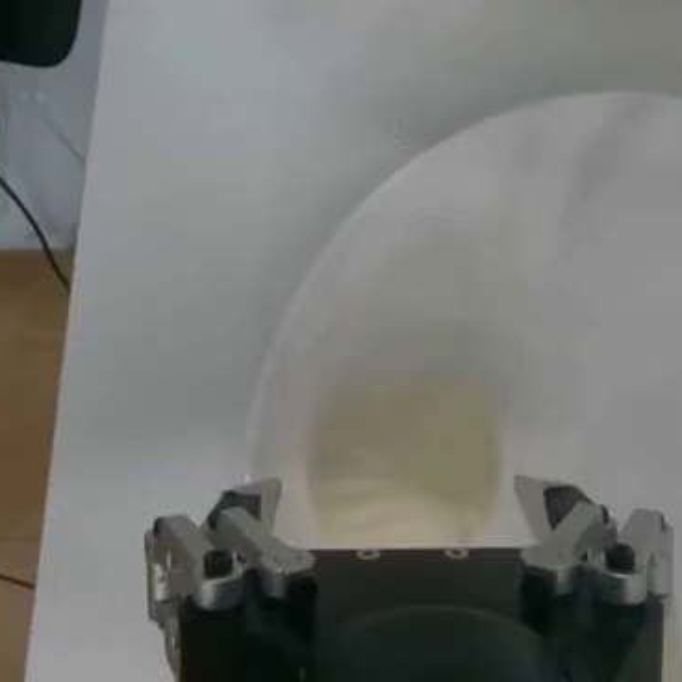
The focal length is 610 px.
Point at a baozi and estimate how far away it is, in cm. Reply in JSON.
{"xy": [399, 443], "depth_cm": 25.6}
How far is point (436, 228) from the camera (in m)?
0.249
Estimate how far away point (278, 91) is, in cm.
25.5
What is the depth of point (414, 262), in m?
0.251
